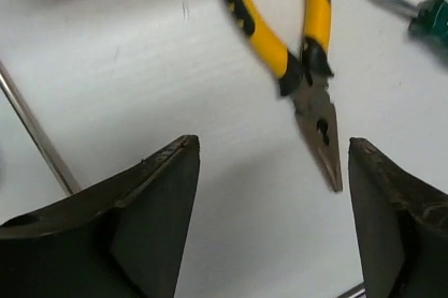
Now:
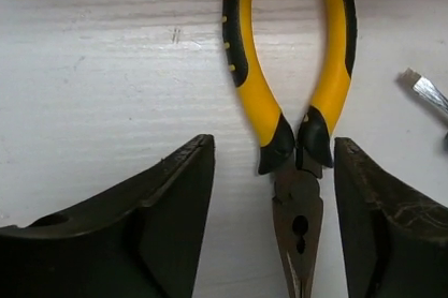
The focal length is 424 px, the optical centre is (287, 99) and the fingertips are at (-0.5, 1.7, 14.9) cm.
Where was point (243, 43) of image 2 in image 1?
[244, 2]
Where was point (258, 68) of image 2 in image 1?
[260, 18]
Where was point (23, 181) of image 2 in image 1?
[104, 153]
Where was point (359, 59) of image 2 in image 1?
out of view
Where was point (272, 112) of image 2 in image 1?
[280, 50]
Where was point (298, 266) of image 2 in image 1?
[327, 154]
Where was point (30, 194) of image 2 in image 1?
[107, 159]
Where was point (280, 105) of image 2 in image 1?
[284, 43]
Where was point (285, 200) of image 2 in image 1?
[306, 112]
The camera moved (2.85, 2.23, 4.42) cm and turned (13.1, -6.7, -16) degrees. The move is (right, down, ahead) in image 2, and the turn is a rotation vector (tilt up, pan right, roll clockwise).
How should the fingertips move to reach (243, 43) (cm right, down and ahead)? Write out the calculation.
In image 1: (244, 2)
Lens distortion: small
Corrected for the turn = (244, 2) rotated by (-13.1, 6.7, 16) degrees = (308, 99)
Shift in x = 308 - 243 = 65 px
Pixels from centre = 308 - 287 = 21 px
Depth = (focal length × move right - pixels from centre × move ahead) / shift = (424 × 2.85 - 21 × 4.42) / 65 = (1208.4 - 92.82) / 65 = 1115.58 / 65 = 17.2 cm
Right of the camera = (x - centre x) × depth / focal length = (243 - 287) × 17.2 / 424 = -1.8 cm
Down from the camera = (y - centre y) × depth / focal length = (43 - 99) × 17.2 / 424 = -2.3 cm
Offset = (right, down, depth) - fingertips = (-1.8, -2.3, 17.2) - (-0.5, 1.7, 14.9) = (-1.3, -4.0, 2.3) cm
Between the fingers? no
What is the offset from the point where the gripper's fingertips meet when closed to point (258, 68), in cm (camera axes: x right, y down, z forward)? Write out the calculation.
In image 1: (260, 18)
Lens distortion: small
Corrected for the turn = (260, 18) rotated by (-13.1, 6.7, 16) degrees = (319, 117)
Shift in x = 319 - 258 = 61 px
Pixels from centre = 319 - 287 = 32 px
Depth = (focal length × move right - pixels from centre × move ahead) / shift = (424 × 2.85 - 32 × 4.42) / 61 = (1208.4 - 141.44) / 61 = 1066.96 / 61 = 17.5 cm
Right of the camera = (x - centre x) × depth / focal length = (258 - 287) × 17.5 / 424 = -1.2 cm
Down from the camera = (y - centre y) × depth / focal length = (68 - 99) × 17.5 / 424 = -1.3 cm
Offset = (right, down, depth) - fingertips = (-1.2, -1.3, 17.5) - (-0.5, 1.7, 14.9) = (-0.7, -3.0, 2.6) cm
Between the fingers? no
